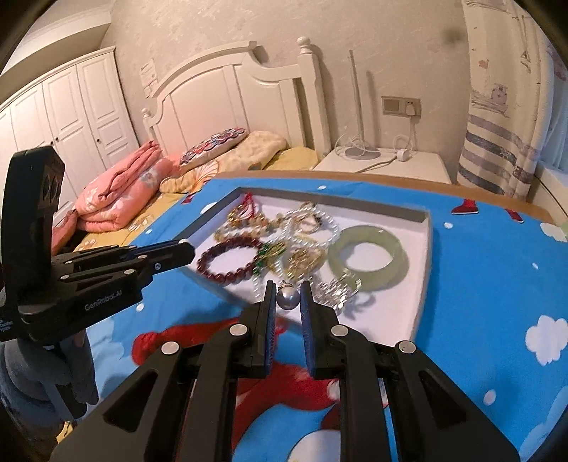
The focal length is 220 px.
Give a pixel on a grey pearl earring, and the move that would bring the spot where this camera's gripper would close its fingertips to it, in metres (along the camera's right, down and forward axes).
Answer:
(286, 297), offset (-0.001, 0.000, -0.005)

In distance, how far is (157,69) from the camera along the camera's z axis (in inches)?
43.30

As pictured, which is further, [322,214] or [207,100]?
[207,100]

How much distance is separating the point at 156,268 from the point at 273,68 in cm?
105.5

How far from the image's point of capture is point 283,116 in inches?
38.59

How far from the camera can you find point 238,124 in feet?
3.686

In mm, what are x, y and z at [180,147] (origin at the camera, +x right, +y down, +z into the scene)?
(-819, -677, 1465)

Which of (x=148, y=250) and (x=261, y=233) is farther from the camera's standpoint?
(x=261, y=233)

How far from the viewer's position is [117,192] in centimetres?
81.9

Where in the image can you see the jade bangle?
(367, 253)

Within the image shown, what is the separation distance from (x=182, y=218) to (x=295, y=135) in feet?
2.722

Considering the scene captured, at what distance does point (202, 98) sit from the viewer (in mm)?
1097

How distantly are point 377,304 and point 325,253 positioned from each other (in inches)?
3.20

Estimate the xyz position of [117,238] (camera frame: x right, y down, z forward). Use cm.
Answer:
(-76.3, 1.6, 77.9)

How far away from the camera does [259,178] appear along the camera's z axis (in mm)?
427

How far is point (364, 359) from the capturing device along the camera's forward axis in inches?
2.46

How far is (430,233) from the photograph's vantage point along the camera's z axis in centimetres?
18.8

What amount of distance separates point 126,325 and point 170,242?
146 millimetres

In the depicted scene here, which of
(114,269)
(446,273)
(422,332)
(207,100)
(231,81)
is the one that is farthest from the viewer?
(207,100)
